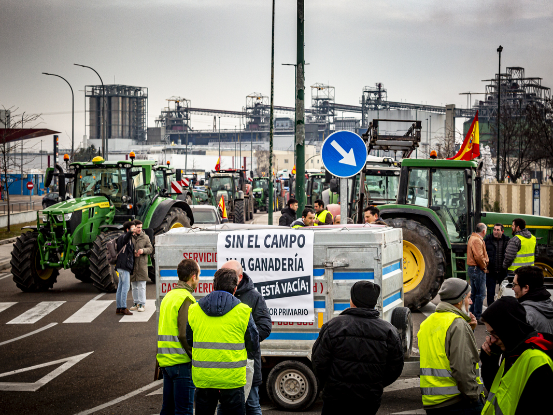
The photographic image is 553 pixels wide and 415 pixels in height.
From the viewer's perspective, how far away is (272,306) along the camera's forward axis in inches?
259

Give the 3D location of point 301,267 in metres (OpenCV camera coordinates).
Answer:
(0.27, 0.64, 6.48)

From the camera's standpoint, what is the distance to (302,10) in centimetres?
1263

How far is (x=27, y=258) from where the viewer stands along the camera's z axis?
14206mm

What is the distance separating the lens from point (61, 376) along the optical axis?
8.13 meters

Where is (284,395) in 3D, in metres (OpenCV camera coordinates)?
(0.09, 2.03, 6.58)

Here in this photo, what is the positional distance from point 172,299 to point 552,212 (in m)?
26.9

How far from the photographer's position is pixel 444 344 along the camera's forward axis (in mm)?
4397

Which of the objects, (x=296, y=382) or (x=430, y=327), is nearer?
(x=430, y=327)

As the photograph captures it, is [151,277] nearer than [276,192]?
Yes

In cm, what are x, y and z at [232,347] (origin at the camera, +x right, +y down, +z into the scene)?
(-34, 110, 480)

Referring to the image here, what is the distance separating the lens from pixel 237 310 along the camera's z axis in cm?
484

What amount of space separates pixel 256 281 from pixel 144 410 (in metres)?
1.94

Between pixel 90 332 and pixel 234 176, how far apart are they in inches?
913

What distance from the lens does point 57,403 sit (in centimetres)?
709

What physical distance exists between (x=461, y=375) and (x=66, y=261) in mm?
11760

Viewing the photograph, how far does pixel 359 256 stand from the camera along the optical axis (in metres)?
6.37

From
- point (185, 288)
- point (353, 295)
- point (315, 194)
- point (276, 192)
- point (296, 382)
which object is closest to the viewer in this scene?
point (353, 295)

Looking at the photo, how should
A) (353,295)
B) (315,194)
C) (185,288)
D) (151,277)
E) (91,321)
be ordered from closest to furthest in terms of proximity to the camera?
(353,295) → (185,288) → (91,321) → (151,277) → (315,194)

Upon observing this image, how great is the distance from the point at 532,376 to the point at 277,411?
367 centimetres

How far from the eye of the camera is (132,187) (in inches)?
610

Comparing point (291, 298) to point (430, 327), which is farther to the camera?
point (291, 298)

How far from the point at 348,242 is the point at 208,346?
7.19ft
